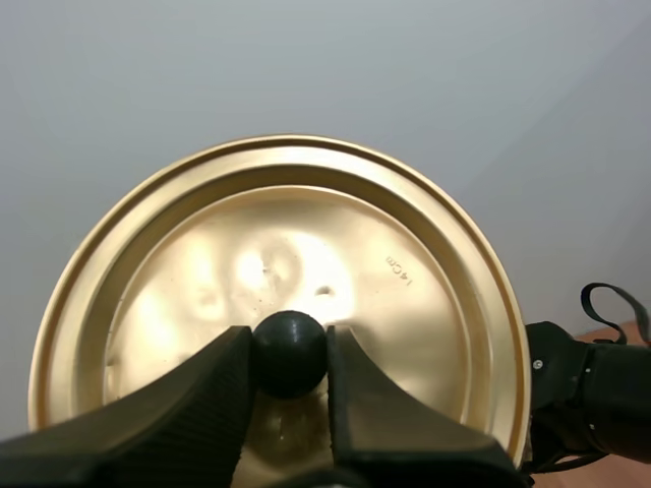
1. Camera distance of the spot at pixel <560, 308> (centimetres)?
64.4
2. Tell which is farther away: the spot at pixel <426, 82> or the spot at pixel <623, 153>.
spot at pixel <623, 153>
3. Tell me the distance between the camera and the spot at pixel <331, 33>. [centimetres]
38.8
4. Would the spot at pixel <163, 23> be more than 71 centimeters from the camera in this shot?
no
